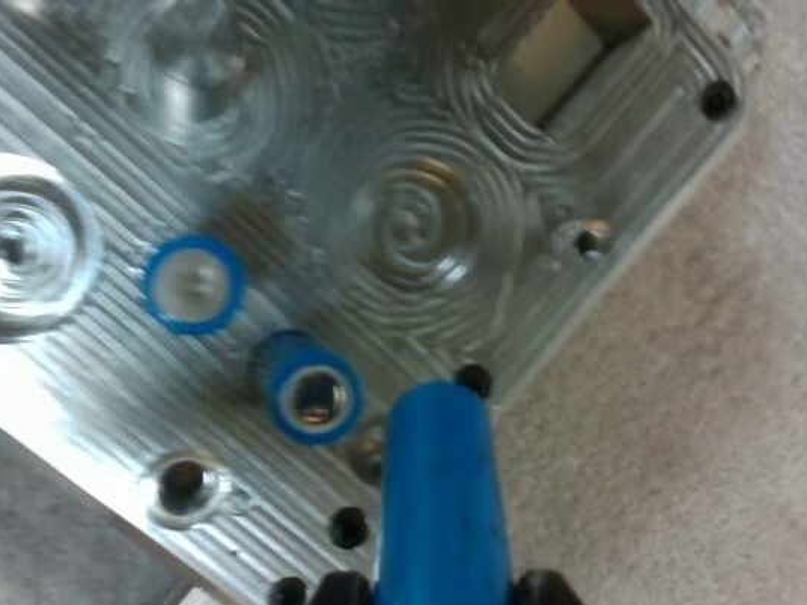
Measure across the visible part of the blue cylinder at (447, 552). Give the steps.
Physical size ≈ 1.6 cm
Opposite edges: (380, 552), (508, 552)
Size in pixels = 508 − 380 = 128 px
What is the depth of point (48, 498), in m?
0.257
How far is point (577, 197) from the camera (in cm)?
22.5
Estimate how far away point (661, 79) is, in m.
0.225
